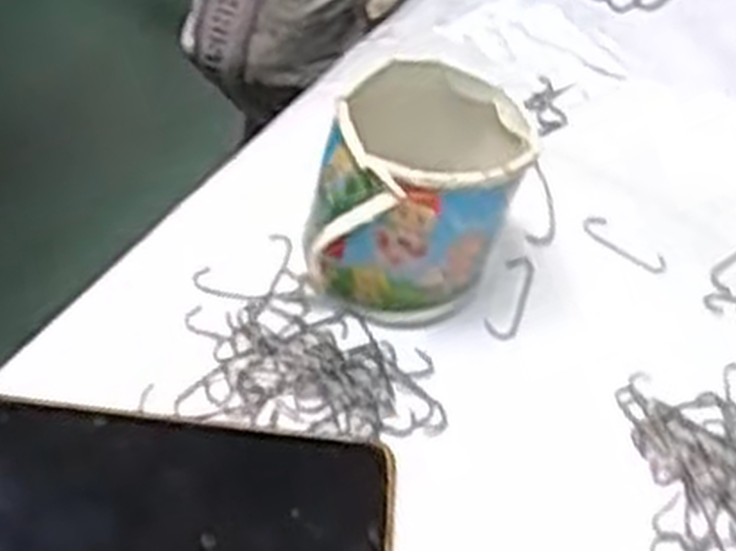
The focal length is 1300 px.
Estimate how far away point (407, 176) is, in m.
0.517
